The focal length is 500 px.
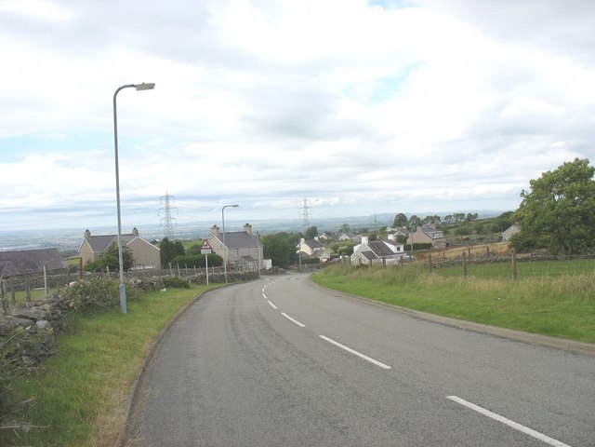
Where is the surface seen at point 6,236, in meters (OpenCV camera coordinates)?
(-29.03, 1.25, 50.44)

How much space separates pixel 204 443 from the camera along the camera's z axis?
5.38m

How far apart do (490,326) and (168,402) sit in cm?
771

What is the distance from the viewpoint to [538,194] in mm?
49031

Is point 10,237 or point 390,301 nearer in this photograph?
point 390,301

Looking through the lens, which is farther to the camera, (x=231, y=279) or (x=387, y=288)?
(x=231, y=279)

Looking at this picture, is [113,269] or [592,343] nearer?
[592,343]

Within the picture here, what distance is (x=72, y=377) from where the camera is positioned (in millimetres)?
7969

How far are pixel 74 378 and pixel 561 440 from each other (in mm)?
6809

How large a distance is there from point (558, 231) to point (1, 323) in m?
48.0

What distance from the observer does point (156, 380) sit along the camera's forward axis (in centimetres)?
859

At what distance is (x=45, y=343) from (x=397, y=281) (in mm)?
16797

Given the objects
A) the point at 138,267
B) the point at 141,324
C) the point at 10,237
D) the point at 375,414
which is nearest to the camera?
the point at 375,414

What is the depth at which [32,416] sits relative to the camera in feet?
18.9

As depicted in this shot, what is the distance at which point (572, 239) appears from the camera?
45562 mm

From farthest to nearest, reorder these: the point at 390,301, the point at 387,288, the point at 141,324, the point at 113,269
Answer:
the point at 113,269 > the point at 387,288 > the point at 390,301 > the point at 141,324

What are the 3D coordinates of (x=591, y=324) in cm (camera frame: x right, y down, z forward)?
(593, 203, 1017)

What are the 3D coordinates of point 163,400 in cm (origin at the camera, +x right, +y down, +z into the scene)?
(-193, 254, 724)

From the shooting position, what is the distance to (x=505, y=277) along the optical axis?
19.1m

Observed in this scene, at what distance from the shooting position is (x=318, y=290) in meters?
29.7

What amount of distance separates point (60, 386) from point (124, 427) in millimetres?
1904

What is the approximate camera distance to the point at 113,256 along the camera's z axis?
190 feet

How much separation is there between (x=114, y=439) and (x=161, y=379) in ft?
10.2
